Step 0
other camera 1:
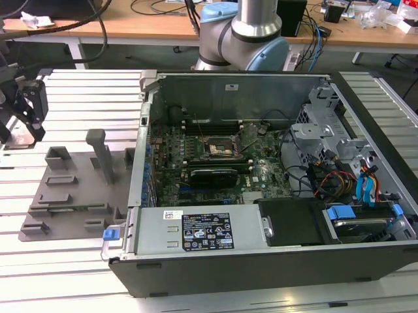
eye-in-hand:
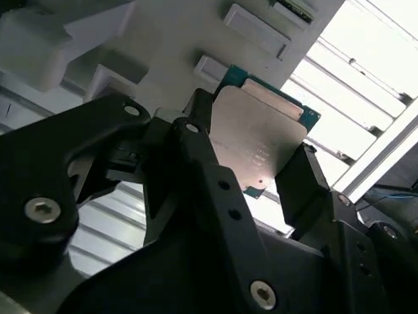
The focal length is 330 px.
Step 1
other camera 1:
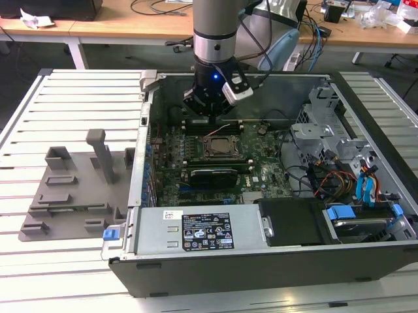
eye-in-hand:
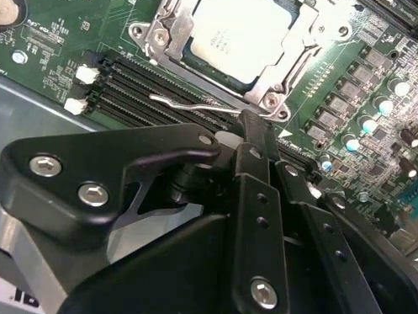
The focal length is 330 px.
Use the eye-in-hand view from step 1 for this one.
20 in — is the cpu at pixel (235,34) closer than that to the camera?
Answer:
yes
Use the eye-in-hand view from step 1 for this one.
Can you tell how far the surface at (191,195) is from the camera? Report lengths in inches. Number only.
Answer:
4.4
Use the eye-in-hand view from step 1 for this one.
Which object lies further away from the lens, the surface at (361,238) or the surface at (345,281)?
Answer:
surface at (361,238)
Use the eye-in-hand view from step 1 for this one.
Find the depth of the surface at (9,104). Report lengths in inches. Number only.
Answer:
7.6
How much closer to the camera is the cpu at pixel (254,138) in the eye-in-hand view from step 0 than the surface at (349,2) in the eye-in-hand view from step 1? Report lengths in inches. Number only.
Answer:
0.9
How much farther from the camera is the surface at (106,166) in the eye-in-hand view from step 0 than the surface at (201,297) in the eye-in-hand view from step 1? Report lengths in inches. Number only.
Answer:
1.5
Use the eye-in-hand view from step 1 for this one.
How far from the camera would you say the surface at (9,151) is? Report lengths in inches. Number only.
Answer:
2.8
